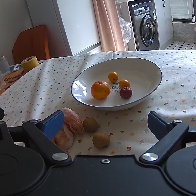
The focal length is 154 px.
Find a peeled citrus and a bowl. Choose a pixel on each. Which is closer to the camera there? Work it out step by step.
Peeled citrus: at (73, 122), depth ~ 25.2 cm
Bowl: at (142, 71), depth ~ 37.4 cm
Depths: 25.2 < 37.4
Closer: peeled citrus
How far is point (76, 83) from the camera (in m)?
0.367
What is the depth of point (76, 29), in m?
1.157
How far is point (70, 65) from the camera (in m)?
0.577
